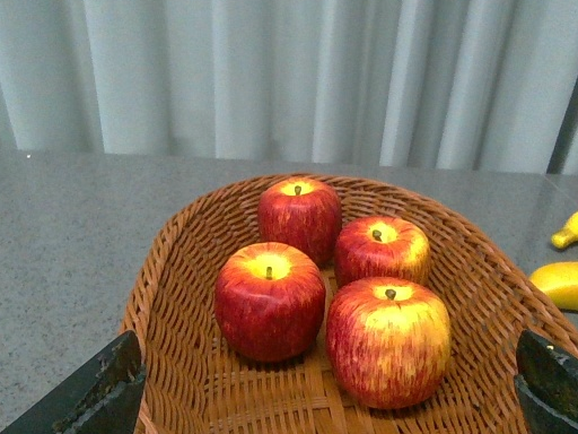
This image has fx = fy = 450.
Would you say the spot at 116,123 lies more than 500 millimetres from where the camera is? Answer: yes
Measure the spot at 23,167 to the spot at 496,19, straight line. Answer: about 648 millimetres
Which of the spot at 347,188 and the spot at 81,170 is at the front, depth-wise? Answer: the spot at 347,188
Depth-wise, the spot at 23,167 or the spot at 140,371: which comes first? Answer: the spot at 140,371
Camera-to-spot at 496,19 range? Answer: about 584 millimetres
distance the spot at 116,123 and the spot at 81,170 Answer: about 89 millimetres
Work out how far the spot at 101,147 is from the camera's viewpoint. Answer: about 702 millimetres
